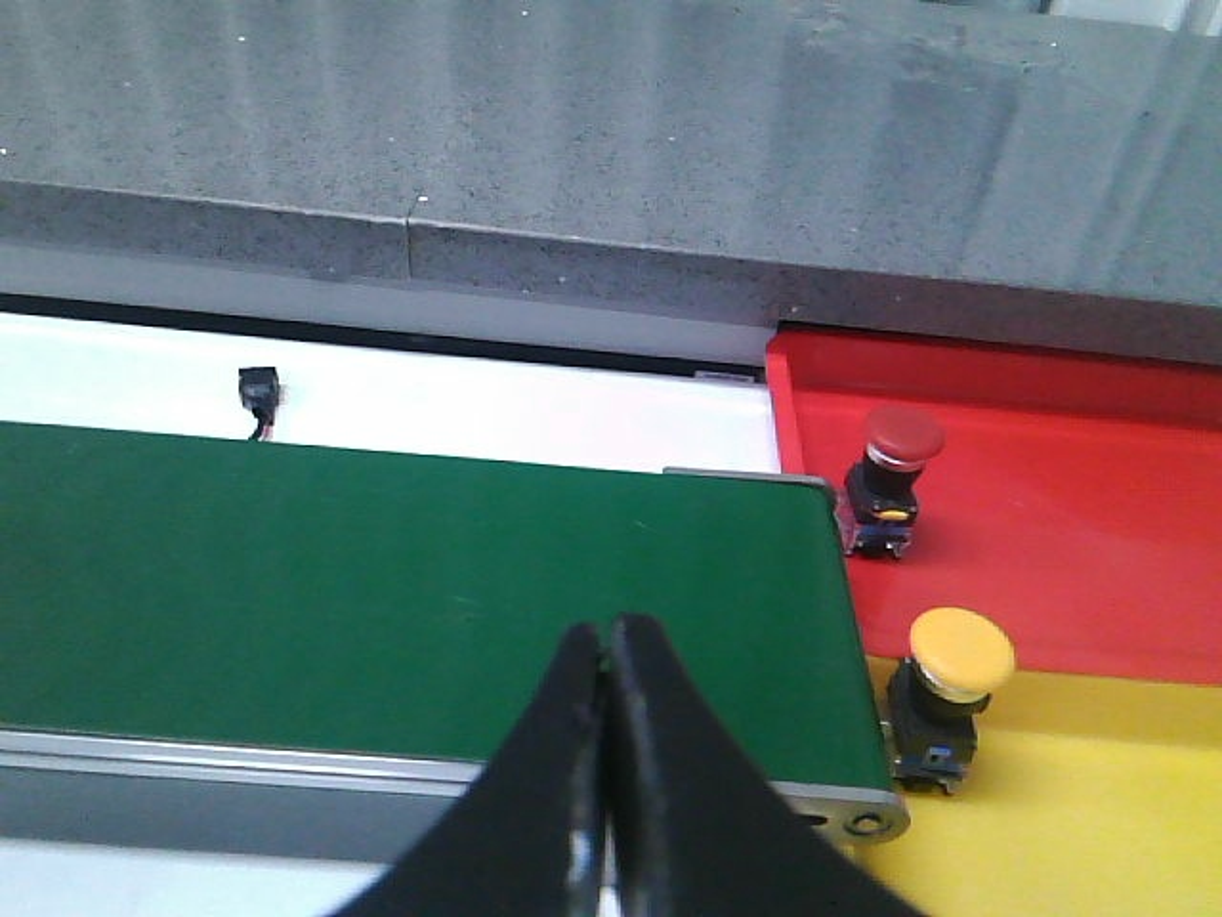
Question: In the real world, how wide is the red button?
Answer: 1.4 inches

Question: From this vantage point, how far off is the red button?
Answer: 17.6 inches

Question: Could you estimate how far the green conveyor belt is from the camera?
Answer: 13.9 inches

